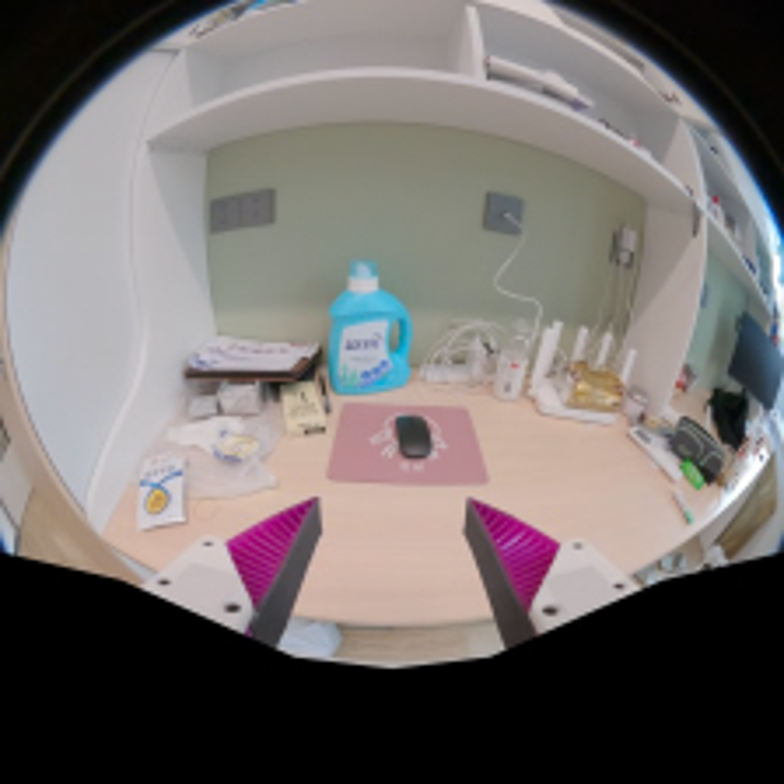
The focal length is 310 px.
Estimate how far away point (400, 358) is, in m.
0.67
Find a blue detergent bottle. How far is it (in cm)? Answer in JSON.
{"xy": [362, 362], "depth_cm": 62.1}
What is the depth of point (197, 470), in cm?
42.3
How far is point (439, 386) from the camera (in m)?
0.71
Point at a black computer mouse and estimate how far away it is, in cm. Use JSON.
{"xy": [414, 442], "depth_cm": 52.0}
